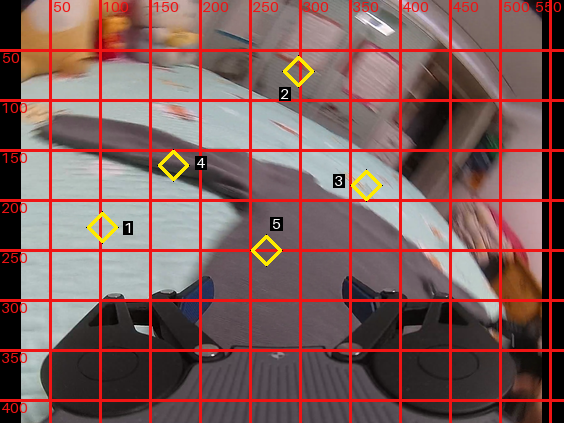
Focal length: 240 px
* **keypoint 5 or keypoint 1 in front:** Keypoint 1.
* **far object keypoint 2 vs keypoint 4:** Keypoint 2.
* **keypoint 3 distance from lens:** 80.1 cm.
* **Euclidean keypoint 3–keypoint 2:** 177.8 cm.
